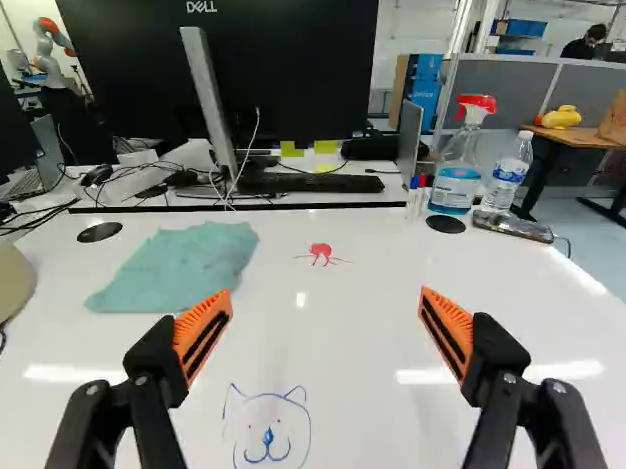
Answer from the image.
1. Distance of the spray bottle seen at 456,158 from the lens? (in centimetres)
~55.8 cm
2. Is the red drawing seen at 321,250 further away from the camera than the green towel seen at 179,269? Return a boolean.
True
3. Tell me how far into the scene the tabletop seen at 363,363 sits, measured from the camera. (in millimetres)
~295 mm
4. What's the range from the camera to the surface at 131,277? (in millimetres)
~432 mm
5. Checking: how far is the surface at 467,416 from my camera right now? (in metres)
~0.238 m
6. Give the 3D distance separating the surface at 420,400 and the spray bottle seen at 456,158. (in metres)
~0.524 m
